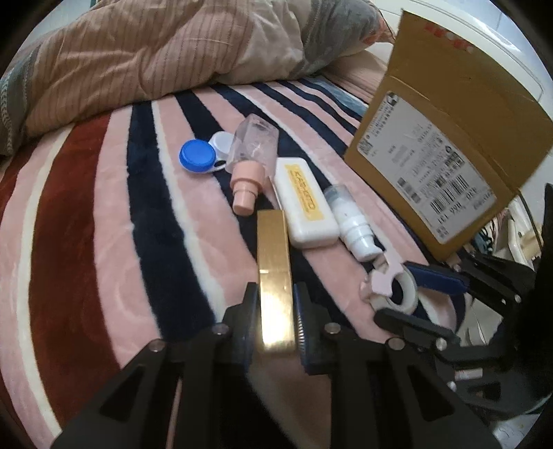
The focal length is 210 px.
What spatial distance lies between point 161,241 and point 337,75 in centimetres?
54.4

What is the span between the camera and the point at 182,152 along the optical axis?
0.144m

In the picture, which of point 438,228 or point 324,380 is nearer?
point 324,380

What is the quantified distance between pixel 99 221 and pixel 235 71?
305 mm

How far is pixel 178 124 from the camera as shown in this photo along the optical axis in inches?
7.71

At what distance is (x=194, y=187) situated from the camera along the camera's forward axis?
15.0 centimetres

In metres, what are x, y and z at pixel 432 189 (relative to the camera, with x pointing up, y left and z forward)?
(0.038, -0.134, 0.142)

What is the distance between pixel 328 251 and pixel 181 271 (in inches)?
3.84

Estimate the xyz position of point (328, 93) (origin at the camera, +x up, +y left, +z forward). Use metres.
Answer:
(0.286, -0.108, 0.353)

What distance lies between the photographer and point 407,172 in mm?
157

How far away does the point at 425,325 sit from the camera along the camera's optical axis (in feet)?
0.299

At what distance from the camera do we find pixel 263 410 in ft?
0.259

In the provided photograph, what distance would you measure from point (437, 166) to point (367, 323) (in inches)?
5.31

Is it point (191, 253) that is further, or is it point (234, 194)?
point (234, 194)

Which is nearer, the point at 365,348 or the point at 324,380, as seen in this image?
the point at 365,348

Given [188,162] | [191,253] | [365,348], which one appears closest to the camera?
[365,348]

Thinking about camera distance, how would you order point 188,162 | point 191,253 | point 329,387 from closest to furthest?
1. point 329,387
2. point 191,253
3. point 188,162

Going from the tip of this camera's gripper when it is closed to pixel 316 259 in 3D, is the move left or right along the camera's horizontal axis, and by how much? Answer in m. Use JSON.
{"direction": "right", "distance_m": 0.027}

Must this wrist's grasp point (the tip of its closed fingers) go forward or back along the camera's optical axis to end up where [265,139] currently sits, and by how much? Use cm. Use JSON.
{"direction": "forward", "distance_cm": 3.1}

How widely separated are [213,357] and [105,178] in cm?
17.1

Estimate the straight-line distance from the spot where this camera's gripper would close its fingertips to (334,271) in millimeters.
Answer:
41

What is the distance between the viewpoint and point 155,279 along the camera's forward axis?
0.106 m

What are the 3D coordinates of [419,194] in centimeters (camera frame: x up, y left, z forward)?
(3.5, -12.8, 15.6)

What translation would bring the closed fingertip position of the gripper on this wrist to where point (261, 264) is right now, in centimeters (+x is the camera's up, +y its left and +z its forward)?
(1.8, 0.8, -1.3)

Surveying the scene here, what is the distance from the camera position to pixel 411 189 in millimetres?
161

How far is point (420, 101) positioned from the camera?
0.374 feet

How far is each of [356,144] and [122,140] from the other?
0.246 metres
